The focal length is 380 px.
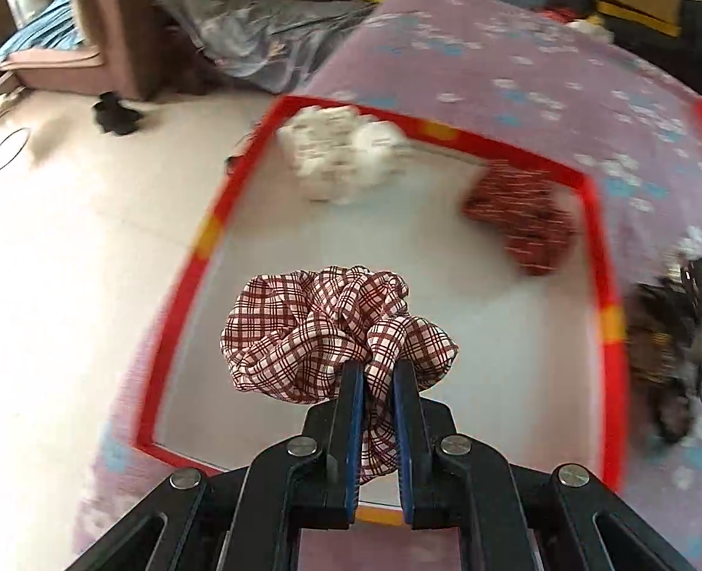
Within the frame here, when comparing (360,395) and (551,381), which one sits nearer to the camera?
(360,395)

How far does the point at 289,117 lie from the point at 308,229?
0.108 meters

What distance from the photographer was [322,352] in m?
0.133

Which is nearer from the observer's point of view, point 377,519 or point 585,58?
point 377,519

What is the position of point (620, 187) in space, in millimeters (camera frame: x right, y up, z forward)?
(267, 97, 300)

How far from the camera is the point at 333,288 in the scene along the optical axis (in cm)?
14.5

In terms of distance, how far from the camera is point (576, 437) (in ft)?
0.623

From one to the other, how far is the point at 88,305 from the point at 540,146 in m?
1.271

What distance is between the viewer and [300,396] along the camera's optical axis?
137 millimetres

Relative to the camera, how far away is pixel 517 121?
0.329m

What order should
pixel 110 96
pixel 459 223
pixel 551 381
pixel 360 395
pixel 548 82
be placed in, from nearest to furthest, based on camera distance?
pixel 360 395
pixel 551 381
pixel 459 223
pixel 548 82
pixel 110 96

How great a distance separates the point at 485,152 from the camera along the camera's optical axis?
27.4 centimetres

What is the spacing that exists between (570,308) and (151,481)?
28.4cm

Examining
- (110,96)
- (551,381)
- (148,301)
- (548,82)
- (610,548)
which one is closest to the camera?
(610,548)

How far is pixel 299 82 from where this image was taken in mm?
1198

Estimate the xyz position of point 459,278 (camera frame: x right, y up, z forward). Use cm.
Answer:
(6.8, 0.4, 23.2)

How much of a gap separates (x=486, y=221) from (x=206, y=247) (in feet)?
0.581

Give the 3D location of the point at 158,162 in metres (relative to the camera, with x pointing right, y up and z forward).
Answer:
(-0.757, 0.470, 1.290)

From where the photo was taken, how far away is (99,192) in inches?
48.28

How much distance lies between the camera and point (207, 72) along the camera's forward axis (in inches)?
53.25

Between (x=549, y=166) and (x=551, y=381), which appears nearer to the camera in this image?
(x=551, y=381)

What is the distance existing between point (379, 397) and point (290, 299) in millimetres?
56
